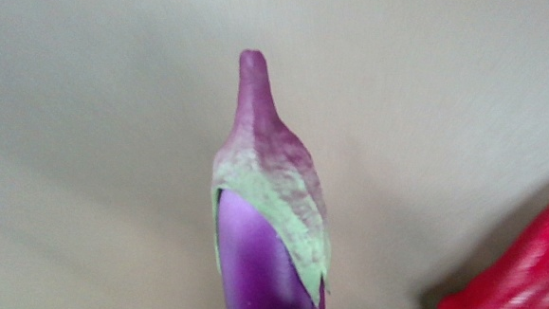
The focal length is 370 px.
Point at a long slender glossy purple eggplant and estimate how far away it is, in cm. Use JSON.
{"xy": [268, 205], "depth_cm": 10.1}
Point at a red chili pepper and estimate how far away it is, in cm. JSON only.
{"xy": [519, 290], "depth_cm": 21.0}
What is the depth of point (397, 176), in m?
0.24
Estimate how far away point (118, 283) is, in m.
0.29
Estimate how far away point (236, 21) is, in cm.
22.4
